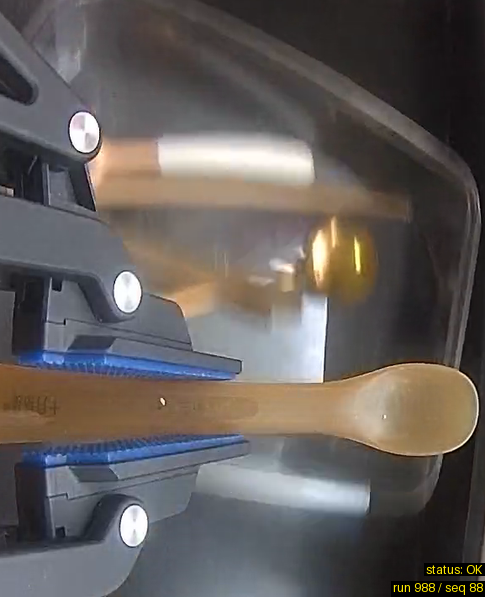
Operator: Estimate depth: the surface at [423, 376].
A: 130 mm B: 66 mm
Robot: A
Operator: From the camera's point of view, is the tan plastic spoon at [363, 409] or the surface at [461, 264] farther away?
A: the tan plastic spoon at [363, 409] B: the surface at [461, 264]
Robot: B
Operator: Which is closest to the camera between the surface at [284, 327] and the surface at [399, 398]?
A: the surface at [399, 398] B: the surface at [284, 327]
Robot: A
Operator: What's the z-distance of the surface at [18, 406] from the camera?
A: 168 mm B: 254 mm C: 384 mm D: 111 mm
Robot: D
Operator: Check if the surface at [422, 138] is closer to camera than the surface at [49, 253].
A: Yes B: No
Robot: B
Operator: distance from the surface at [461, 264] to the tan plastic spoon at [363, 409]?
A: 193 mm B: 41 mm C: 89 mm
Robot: A
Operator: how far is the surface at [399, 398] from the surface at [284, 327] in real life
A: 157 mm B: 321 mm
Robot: A
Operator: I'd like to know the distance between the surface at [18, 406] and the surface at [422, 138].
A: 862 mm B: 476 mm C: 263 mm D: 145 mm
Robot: C
